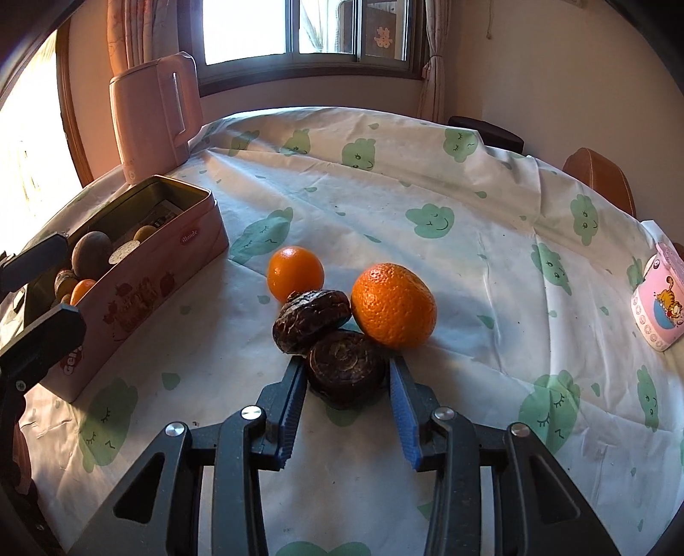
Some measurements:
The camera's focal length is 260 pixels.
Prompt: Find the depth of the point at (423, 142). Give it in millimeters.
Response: 263mm

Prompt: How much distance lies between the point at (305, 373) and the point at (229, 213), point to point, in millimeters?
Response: 192mm

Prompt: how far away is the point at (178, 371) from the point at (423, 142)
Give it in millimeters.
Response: 325mm

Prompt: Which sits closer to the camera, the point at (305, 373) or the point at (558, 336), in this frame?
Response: The point at (305, 373)

